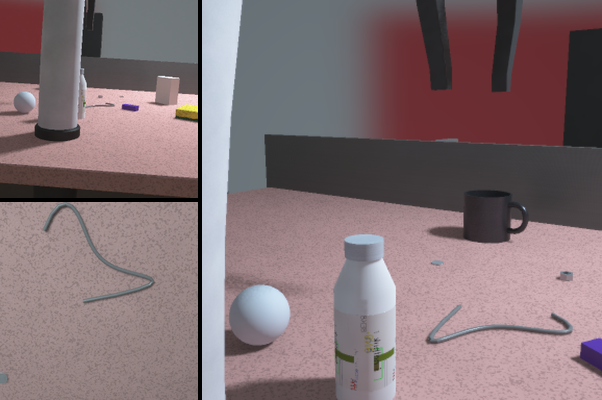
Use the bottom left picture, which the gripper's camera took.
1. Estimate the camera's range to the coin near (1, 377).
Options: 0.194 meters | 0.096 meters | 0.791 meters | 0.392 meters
0.392 meters
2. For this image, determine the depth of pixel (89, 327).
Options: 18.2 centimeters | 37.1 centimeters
37.1 centimeters
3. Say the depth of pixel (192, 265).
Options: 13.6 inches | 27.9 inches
13.6 inches
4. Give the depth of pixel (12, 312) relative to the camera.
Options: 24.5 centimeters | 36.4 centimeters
36.4 centimeters
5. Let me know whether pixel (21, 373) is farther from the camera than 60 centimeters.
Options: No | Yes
No
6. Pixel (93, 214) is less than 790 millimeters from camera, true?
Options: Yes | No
Yes
